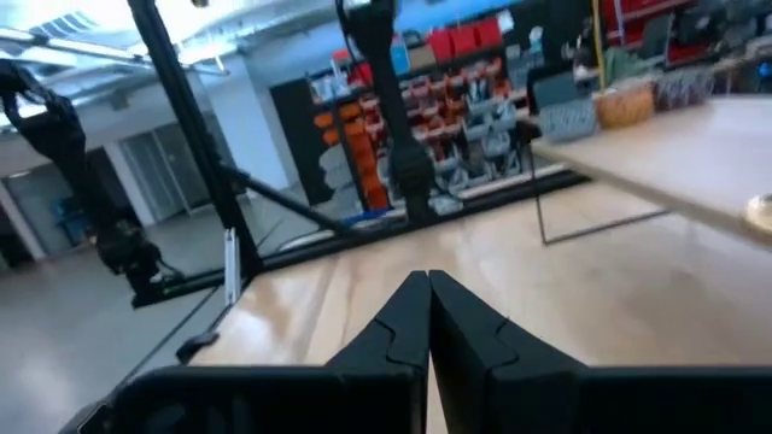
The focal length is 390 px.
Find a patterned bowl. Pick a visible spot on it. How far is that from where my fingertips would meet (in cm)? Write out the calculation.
Where the fingertips would meet: pixel (425, 286), depth ≈ 10.9 cm
Patterned bowl: pixel (567, 119), depth ≈ 43.8 cm
Forward = object depth − fingertip depth = 43.8 − 10.9 = 32.9 cm
Right of the fingertips ≈ 19.3 cm
Down from the fingertips ≈ -13.2 cm
Straight-line distance = √(forward² + right² + down²) = √(32.9² + 19.3² + (-13.2)²) = 40.4 cm
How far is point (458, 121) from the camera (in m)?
2.310
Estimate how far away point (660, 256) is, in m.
0.438
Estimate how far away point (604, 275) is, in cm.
43.5
